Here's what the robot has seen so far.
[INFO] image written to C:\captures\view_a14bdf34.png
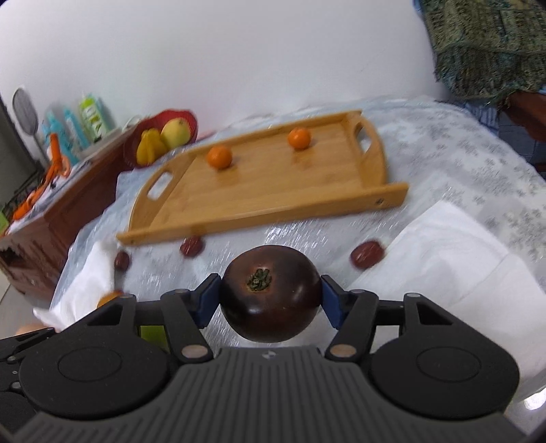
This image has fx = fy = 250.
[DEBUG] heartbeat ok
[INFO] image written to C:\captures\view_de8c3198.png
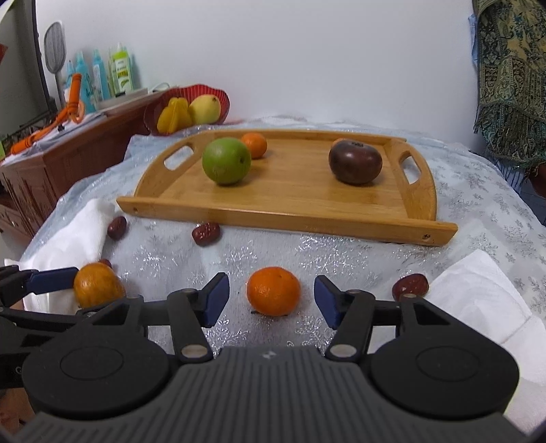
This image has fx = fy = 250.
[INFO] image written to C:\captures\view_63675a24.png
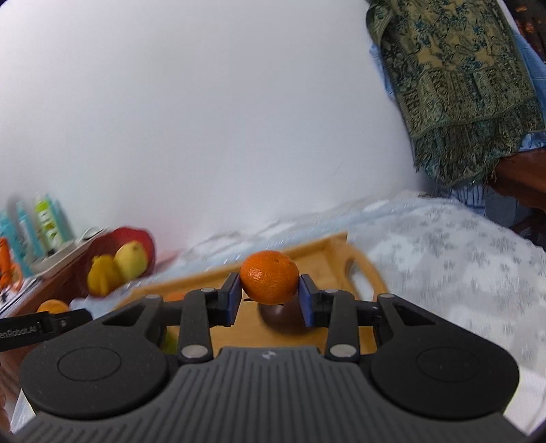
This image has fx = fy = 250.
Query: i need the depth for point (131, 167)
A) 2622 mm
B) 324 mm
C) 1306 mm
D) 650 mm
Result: D
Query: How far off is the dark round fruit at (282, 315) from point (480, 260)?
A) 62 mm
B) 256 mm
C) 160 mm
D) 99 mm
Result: B
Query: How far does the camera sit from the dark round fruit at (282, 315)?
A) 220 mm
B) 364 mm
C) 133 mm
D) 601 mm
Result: A
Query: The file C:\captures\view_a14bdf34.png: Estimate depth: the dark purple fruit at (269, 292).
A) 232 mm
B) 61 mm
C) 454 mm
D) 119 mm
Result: D
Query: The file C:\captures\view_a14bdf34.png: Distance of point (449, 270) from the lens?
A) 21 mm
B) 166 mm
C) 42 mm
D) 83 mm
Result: B
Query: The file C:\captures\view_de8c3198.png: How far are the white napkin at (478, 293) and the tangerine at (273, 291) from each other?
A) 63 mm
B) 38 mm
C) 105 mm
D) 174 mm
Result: D
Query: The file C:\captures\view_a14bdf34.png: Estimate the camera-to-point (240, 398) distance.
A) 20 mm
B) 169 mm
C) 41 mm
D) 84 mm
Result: C
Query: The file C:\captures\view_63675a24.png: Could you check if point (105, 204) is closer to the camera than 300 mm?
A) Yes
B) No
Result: B
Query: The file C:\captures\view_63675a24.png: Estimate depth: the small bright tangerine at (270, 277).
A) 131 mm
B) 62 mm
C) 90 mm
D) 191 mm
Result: A
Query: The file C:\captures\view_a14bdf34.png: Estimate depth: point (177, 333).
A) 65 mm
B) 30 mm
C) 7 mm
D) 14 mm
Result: A
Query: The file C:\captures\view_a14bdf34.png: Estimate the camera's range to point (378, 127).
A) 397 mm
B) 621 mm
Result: A
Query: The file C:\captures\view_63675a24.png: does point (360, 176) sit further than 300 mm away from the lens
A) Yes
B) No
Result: A
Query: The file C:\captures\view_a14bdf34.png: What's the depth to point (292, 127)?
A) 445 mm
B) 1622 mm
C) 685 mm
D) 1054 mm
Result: A
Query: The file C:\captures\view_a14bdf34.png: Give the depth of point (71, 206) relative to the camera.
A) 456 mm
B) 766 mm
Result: A
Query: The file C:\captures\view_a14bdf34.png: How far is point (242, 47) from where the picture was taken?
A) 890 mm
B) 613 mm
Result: B
